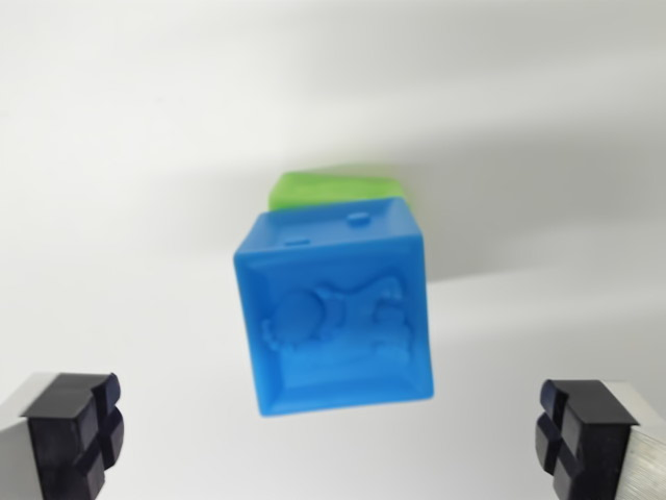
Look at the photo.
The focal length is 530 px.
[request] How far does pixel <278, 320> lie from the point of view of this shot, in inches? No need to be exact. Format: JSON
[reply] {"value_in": 6}
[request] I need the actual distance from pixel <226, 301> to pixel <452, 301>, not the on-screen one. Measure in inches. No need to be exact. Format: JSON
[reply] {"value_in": 4}
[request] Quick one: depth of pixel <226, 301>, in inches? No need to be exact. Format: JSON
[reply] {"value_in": 10}
